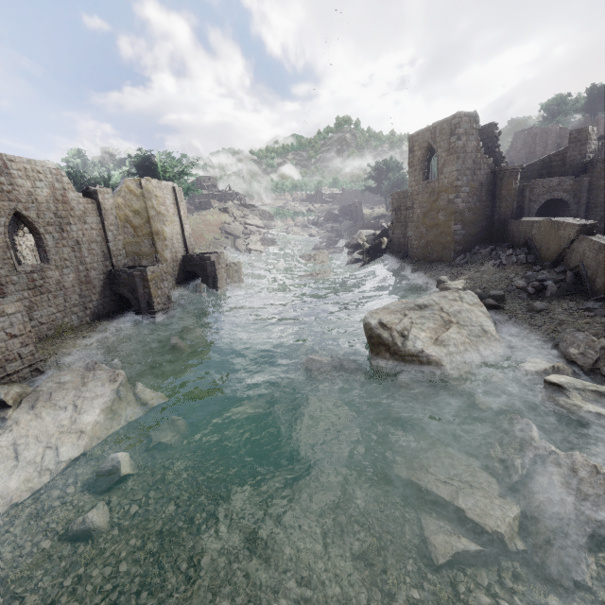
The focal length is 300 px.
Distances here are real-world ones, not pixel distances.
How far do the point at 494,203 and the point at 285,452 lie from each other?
25.5 metres

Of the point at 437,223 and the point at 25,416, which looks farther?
the point at 437,223

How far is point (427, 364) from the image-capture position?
39.2ft

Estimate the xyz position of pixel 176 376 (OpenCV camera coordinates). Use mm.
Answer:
(-6251, 3676, 14984)

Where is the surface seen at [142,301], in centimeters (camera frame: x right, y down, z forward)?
(-1121, -10, 2117)

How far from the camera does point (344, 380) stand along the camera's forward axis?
45.1 feet

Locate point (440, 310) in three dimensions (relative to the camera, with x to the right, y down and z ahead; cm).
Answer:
(631, 37, 1388)

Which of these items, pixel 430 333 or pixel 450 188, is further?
pixel 450 188

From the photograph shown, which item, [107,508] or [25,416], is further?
[25,416]

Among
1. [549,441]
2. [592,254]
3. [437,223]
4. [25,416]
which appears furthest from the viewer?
[437,223]

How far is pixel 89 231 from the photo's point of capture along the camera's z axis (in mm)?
20141

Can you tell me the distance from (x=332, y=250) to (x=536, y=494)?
43.7 meters

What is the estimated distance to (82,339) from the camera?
1767cm

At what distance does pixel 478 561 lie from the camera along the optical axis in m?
6.84

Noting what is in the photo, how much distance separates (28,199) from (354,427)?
67.5ft

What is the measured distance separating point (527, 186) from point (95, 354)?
32.4 m

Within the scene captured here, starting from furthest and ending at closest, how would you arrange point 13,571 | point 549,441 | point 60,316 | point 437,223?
1. point 437,223
2. point 60,316
3. point 549,441
4. point 13,571

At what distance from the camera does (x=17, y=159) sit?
1616cm

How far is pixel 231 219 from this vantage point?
70375 millimetres

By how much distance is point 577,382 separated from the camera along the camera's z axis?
974cm

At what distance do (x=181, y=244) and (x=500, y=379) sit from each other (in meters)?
28.6

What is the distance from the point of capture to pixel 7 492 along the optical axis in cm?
849

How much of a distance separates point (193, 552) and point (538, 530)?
8199mm
